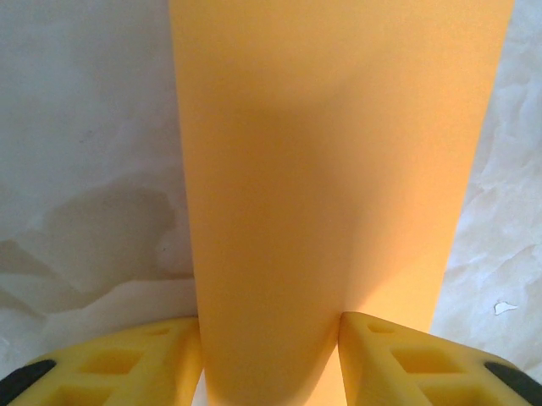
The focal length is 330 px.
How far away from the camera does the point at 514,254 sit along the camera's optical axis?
0.426ft

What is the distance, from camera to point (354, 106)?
3.02 inches

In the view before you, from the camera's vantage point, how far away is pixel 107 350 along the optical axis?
7.1 centimetres

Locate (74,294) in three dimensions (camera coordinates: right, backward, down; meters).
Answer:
(-0.043, -0.074, 0.020)

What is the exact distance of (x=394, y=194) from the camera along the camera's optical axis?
9.2 centimetres

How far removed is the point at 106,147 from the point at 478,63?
0.309 ft

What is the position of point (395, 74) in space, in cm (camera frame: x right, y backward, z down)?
(3.1, -7.8, -3.1)

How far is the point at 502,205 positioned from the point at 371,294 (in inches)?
2.31

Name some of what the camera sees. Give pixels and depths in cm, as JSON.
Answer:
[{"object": "curved orange paper", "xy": [339, 169], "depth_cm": 8.1}]

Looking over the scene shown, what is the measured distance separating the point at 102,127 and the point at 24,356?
0.184 ft

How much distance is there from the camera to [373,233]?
0.094 metres

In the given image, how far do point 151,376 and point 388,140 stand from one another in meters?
0.074

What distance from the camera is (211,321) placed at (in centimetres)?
8.7

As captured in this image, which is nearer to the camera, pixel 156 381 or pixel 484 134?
pixel 156 381

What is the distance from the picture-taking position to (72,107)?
6.0cm

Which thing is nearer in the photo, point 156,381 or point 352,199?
point 156,381

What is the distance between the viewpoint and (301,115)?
7.3cm
